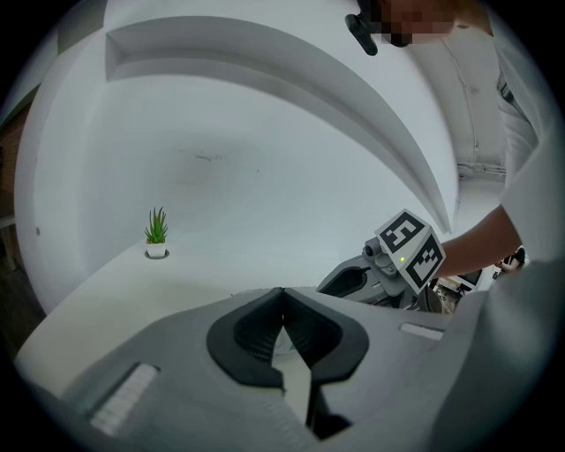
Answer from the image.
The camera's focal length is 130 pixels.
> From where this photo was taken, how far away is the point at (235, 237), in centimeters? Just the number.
44.3
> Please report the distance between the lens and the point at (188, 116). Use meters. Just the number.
0.302
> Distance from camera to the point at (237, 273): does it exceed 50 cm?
No.
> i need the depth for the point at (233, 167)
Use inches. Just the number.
15.4
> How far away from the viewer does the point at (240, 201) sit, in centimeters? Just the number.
42.2
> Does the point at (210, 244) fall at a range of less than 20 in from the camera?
Yes.
